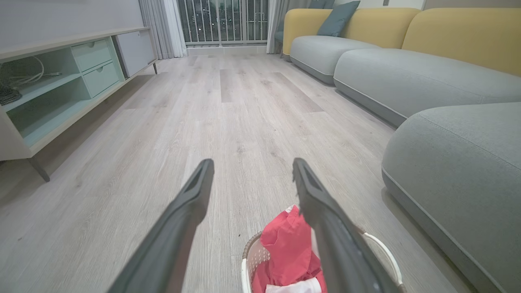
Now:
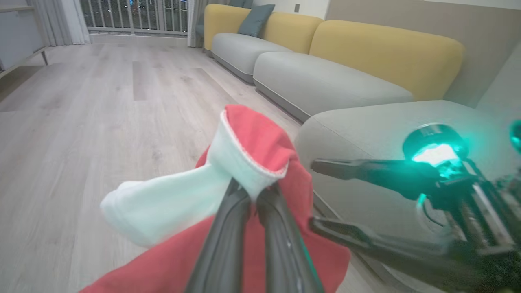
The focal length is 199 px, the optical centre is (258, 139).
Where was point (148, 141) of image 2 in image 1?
[233, 136]
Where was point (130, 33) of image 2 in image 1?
[218, 45]
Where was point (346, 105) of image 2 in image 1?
[457, 103]
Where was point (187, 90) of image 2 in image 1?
[266, 92]
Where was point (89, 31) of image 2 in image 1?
[187, 45]
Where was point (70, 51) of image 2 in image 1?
[172, 63]
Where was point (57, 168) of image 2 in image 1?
[164, 154]
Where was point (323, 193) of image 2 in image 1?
[428, 205]
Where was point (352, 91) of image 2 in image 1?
[466, 86]
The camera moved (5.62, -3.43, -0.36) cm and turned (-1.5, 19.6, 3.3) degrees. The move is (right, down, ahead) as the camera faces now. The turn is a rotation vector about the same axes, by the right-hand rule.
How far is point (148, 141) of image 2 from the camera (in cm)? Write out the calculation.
Same point in image 1: (233, 136)
Lens distortion: small
Without the rotation = (233, 136) rotated by (1.5, -19.6, -3.3) degrees = (157, 134)
Shift in x = 157 - 148 = 9 px, too small to triangulate
Depth ≈ 105.5 cm
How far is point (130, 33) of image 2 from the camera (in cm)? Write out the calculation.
Same point in image 1: (218, 45)
Lens distortion: small
Without the rotation = (218, 45) rotated by (1.5, -19.6, -3.3) degrees = (131, 29)
Shift in y = 29 - 33 = -4 px, too small to triangulate
Depth ≈ 344.0 cm
